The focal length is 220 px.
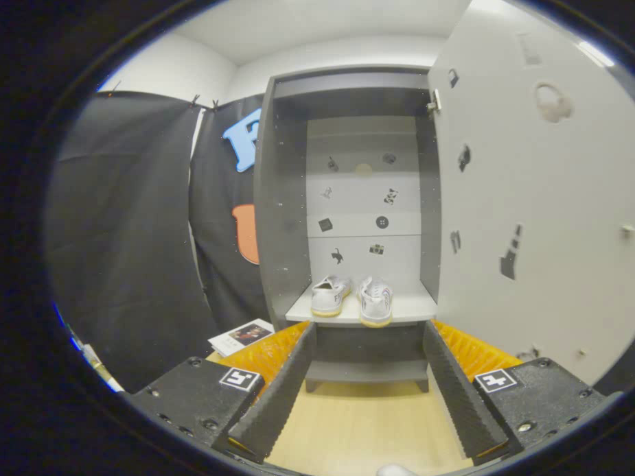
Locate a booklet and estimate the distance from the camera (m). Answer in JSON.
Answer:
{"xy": [241, 335], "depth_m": 0.682}

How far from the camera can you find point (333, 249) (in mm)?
679

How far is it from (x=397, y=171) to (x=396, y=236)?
0.23 meters

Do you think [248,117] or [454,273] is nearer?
[454,273]

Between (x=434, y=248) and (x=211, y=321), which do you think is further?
(x=211, y=321)

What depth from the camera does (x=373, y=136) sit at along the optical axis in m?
0.62

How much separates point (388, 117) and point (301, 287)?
64.7 cm

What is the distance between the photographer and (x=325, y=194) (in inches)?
26.43

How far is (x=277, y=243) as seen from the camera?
48.4 centimetres

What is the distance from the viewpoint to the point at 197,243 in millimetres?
986

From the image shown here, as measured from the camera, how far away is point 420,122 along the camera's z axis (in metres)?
0.50

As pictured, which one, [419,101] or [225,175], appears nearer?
[419,101]

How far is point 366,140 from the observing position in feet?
2.05

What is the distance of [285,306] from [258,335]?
31.0 cm

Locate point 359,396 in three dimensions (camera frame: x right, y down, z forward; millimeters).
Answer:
(84, 503, 469)

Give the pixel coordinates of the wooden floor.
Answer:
(361, 427)

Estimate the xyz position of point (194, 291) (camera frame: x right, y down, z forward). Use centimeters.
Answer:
(-60.5, 27.6, 93.8)

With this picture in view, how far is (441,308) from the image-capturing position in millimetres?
373

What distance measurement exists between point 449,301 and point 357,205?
41.6 cm

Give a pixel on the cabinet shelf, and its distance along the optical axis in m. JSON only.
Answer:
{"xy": [410, 308], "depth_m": 0.442}
